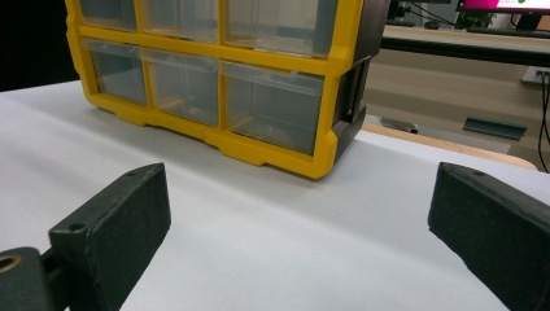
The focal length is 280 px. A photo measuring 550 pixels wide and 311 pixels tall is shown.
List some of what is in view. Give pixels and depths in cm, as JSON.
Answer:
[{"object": "cabinet", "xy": [221, 83], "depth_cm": 30.3}]

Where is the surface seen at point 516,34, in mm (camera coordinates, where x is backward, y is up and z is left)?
(-1172, 506, -1013)

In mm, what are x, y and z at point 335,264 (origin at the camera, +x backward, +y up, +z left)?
(-198, -77, -43)

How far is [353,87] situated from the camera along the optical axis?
30.2 centimetres

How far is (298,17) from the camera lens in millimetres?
244

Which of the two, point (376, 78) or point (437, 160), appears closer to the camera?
point (437, 160)

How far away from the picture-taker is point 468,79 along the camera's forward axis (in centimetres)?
114.6

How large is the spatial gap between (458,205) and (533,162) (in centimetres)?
147.6

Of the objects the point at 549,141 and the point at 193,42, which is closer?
the point at 193,42

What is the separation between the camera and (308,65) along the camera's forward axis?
0.247 m

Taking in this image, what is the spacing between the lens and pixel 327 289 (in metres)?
0.179

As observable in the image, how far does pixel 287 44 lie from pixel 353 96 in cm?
9.7

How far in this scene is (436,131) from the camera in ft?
4.545

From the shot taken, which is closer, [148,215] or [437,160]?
[148,215]

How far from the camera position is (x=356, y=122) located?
1.123ft

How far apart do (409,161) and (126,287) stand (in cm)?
34.4

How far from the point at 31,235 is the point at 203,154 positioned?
0.549ft

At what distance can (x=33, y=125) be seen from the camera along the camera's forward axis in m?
0.374
